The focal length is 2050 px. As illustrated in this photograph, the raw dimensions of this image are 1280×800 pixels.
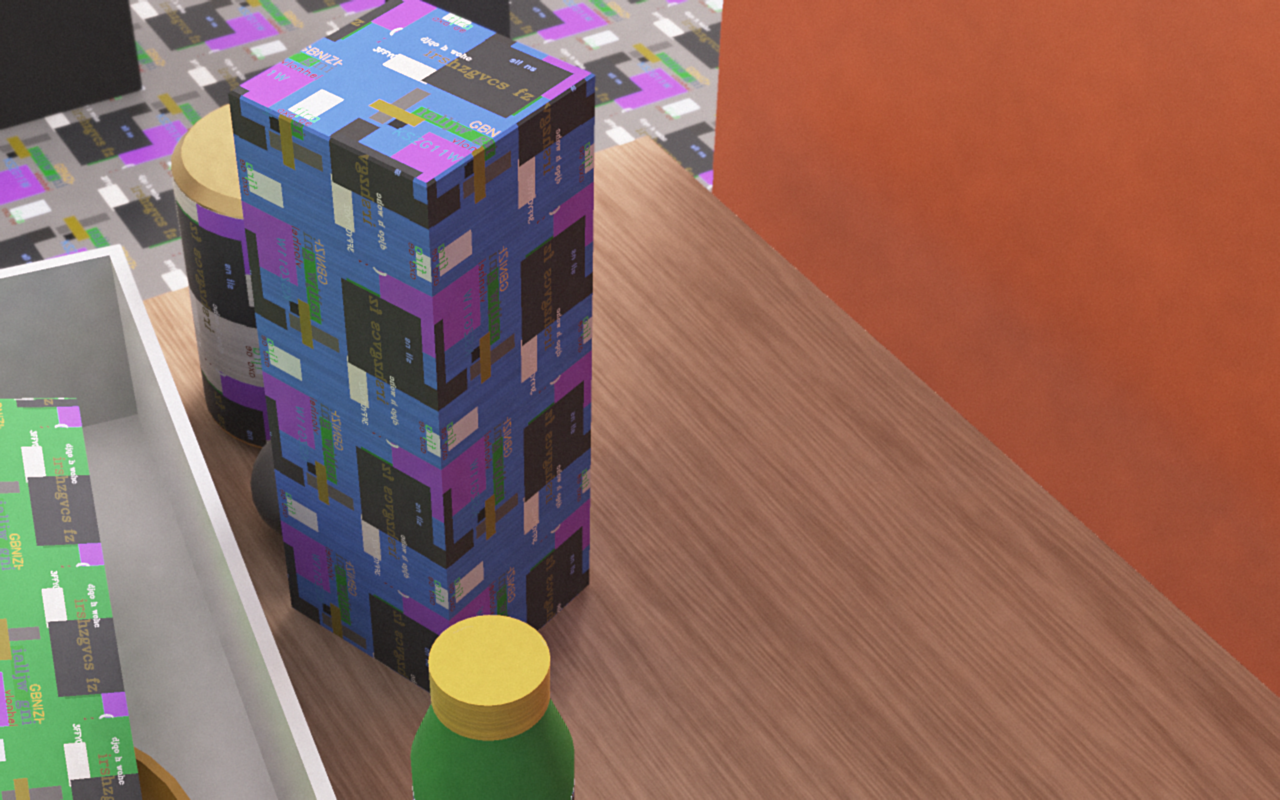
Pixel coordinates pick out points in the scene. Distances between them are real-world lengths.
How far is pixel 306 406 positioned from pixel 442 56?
0.375ft

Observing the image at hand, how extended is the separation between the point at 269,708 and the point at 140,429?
195 mm

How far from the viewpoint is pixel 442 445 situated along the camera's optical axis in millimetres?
575

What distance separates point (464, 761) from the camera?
0.51 m

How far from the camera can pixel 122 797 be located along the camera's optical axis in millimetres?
561

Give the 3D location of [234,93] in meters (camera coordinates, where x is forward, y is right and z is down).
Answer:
(0.548, -0.109, -0.082)

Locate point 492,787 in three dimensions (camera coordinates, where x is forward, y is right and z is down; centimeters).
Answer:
(51.1, -3.7, 9.7)

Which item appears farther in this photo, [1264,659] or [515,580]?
[1264,659]

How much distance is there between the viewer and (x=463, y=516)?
60.1cm

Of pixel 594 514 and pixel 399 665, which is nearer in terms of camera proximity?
pixel 399 665

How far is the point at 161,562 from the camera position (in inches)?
27.10

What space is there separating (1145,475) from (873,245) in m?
0.17

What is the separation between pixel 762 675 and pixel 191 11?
7.432 feet

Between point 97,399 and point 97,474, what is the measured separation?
0.03 m

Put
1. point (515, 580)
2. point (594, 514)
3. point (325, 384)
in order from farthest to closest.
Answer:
point (594, 514) → point (515, 580) → point (325, 384)

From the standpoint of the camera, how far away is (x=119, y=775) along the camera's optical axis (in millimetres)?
565

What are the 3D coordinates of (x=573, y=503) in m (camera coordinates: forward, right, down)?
(0.655, -0.021, 0.033)

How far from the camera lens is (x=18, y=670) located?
1.880ft

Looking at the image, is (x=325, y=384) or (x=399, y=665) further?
(x=399, y=665)

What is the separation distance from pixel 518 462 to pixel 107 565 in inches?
6.45

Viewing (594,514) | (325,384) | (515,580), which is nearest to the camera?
(325,384)

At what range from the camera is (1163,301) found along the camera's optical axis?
0.71m

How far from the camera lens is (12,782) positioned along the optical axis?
1.814 feet
